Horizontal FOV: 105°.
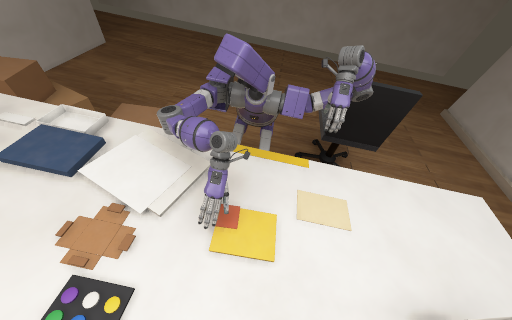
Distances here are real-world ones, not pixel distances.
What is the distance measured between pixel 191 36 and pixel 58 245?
13.673 ft

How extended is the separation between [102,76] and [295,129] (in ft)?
8.186

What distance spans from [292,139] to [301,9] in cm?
316.9

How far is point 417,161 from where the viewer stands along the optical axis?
2260 millimetres

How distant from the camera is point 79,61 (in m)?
2.660

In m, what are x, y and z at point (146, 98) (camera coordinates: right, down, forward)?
(-1.281, -0.720, 2.332)

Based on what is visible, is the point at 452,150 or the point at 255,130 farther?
the point at 452,150

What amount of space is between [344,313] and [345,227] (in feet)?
0.924

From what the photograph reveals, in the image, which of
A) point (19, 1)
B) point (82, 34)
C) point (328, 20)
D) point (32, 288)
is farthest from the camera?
point (328, 20)

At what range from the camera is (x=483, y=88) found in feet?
8.504

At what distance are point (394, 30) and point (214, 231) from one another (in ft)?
16.546

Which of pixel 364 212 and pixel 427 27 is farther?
pixel 427 27

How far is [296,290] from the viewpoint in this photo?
0.620 metres

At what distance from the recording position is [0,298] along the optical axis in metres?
0.516

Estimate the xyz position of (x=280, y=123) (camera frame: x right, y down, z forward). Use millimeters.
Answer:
(292, -435, 2374)

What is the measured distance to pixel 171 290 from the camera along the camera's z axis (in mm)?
576

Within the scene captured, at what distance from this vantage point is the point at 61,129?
2.855 ft

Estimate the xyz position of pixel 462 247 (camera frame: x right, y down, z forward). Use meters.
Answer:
(0.830, 0.352, 0.801)

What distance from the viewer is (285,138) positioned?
7.234ft

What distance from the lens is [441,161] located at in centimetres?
232.2

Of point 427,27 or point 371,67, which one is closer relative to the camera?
point 371,67

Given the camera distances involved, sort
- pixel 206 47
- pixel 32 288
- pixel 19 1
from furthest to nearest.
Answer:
pixel 206 47, pixel 19 1, pixel 32 288

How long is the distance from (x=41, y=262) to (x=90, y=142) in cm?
46.5
